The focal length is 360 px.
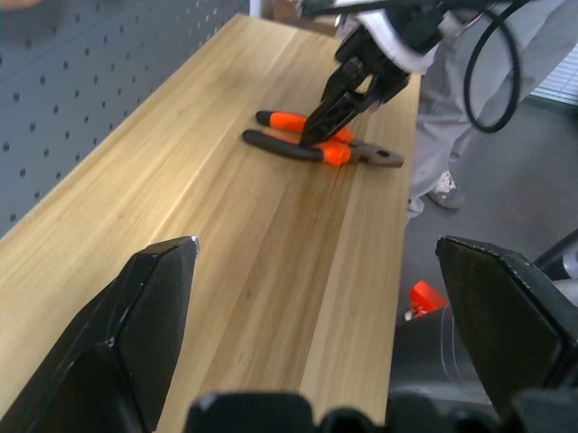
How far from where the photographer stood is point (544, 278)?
7.2 cm

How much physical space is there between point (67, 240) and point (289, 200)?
0.576 feet

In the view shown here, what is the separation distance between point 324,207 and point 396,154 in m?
0.095

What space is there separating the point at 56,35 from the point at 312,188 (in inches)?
8.93

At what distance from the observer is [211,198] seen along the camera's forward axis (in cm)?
30.5

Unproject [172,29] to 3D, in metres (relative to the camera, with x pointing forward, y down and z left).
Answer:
(0.397, -0.213, 0.130)

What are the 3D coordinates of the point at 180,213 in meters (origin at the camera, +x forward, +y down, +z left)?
(0.291, -0.004, 0.088)

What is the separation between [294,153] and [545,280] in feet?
0.918

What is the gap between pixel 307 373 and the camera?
0.226 meters

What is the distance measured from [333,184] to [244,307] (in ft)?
0.482

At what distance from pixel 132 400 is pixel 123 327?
0.014m

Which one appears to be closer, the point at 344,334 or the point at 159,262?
the point at 159,262

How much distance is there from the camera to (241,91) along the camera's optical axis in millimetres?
413

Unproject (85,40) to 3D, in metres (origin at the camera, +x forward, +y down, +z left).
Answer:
(0.278, -0.141, 0.160)

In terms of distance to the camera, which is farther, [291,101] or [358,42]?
[291,101]

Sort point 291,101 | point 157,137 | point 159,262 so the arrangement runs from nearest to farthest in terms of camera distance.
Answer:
1. point 159,262
2. point 157,137
3. point 291,101

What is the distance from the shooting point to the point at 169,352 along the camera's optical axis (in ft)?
0.256

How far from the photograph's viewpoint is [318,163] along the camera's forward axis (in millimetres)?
350

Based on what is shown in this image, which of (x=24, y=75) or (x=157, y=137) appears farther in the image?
(x=157, y=137)

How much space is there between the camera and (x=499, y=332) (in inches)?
2.93

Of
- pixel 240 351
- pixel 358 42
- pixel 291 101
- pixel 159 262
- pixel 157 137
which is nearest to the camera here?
pixel 159 262

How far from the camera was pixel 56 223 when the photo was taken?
0.889 ft

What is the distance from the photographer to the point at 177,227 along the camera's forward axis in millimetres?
282
